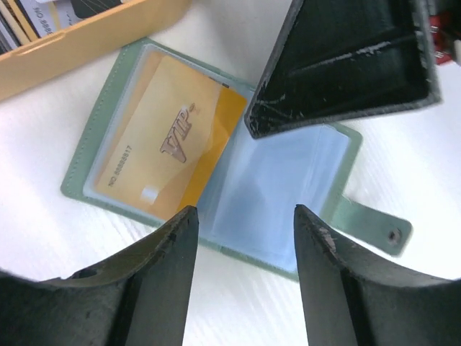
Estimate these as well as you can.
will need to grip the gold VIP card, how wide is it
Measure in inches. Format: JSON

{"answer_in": 2.5}

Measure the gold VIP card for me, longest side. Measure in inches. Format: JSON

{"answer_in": 3.6}

